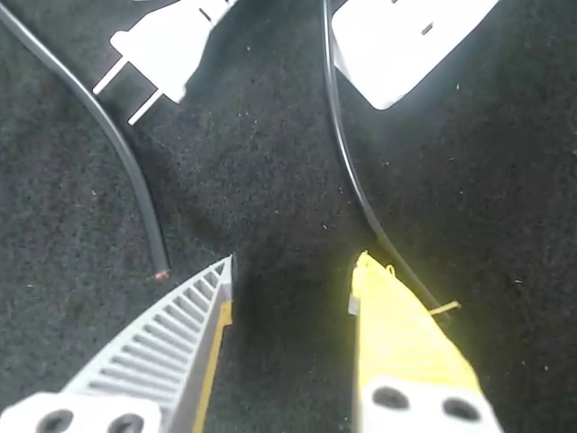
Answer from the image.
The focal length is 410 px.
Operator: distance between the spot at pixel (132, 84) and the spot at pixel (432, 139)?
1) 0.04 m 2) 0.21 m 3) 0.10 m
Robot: 3
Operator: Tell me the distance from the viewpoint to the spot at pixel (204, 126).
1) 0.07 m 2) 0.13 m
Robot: 2
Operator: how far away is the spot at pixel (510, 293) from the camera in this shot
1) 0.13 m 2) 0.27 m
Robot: 1
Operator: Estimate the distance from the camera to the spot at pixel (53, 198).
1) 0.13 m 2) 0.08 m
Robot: 1
